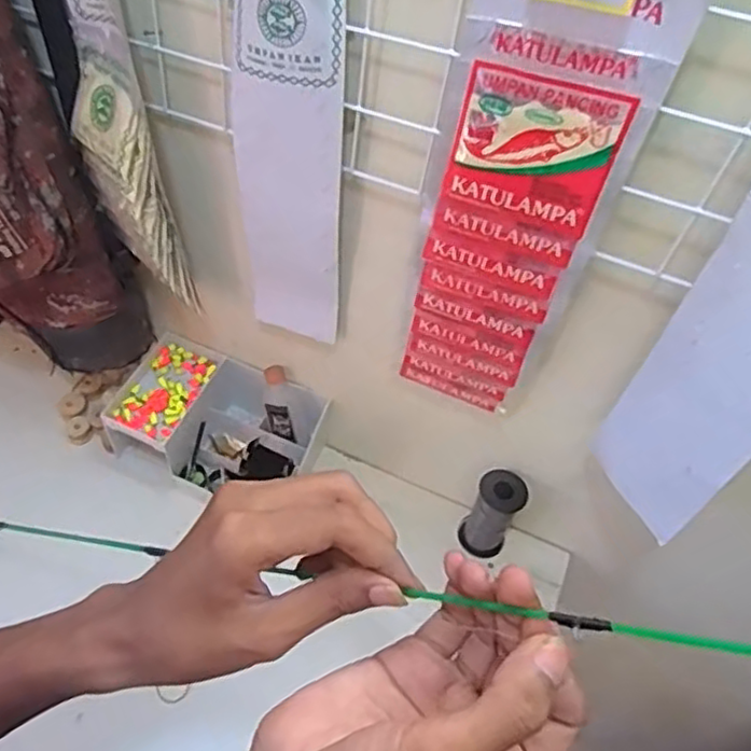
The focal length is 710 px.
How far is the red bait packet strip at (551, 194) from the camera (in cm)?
54.2
